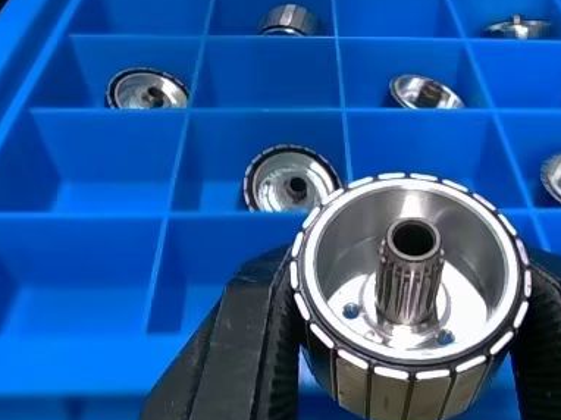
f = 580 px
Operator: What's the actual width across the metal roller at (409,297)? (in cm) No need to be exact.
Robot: Approx. 3 cm
